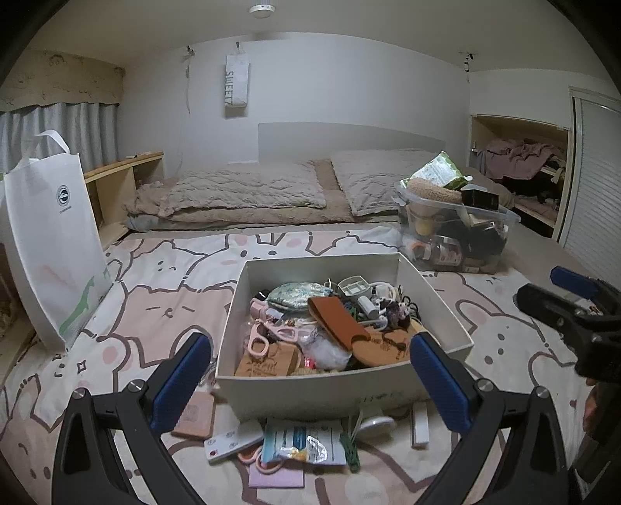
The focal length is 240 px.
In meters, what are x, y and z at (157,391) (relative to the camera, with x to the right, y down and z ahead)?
(-0.054, 0.045, 0.064)

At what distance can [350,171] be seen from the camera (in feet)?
3.385

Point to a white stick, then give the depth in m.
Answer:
(419,423), 0.237 m

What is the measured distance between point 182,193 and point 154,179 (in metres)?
0.545

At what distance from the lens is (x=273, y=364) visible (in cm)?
28.3

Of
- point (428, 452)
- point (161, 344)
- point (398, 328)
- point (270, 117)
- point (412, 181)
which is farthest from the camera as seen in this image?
point (270, 117)

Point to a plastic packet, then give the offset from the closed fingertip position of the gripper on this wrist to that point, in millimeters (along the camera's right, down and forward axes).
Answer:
[305,446], offset (-3, 174, 88)

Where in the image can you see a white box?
(310, 388)

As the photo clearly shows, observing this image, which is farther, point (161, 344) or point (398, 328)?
point (161, 344)

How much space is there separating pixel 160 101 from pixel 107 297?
1.137 m

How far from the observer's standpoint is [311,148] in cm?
117.5

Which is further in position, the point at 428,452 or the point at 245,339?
the point at 245,339

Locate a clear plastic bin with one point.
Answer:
(454, 232)

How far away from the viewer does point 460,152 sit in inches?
49.95

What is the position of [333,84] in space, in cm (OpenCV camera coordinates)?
(13.8, -98.0, 100.4)

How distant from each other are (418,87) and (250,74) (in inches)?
38.63

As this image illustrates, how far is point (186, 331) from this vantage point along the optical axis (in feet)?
1.352

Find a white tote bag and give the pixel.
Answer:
(51, 248)

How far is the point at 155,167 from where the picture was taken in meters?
1.076

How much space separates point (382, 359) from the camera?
0.269 m

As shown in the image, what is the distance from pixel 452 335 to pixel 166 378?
33.6 cm

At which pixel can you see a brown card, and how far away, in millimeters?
(193, 416), 253 millimeters

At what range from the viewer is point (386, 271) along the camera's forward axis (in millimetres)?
472
